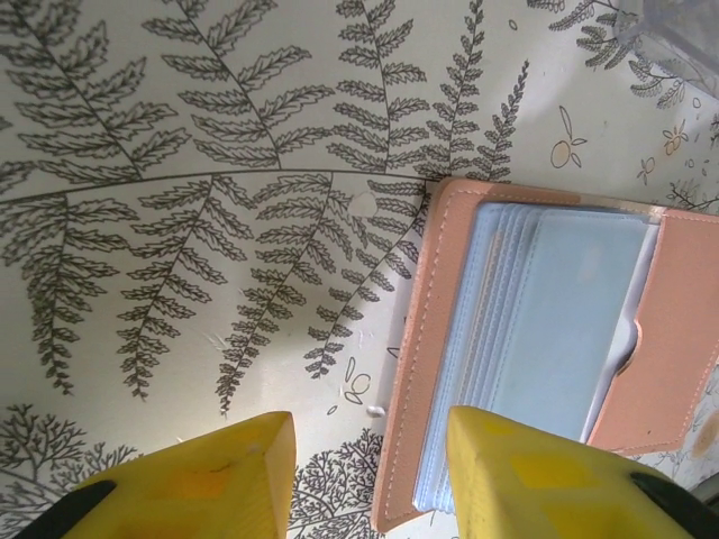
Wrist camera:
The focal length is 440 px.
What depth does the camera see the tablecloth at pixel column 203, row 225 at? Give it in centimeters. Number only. 8.2
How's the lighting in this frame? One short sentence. It's uneven, with a soft shadow across the surface and some glare toward the upper right.
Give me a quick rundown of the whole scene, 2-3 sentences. An open card holder with a pinkish-brown cover and pale blue plastic sleeves lies on a white surface printed with dark fern fronds. Two yellow gripper fingers come in from the bottom edge. Part of a clear plastic object shows in the top right corner.
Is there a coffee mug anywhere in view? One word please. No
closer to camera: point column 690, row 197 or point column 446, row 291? point column 446, row 291
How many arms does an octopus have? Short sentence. An octopus has eight arms.
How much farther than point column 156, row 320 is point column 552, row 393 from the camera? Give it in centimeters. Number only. 5.4
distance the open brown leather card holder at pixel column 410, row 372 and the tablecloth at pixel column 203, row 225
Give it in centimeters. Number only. 6.5
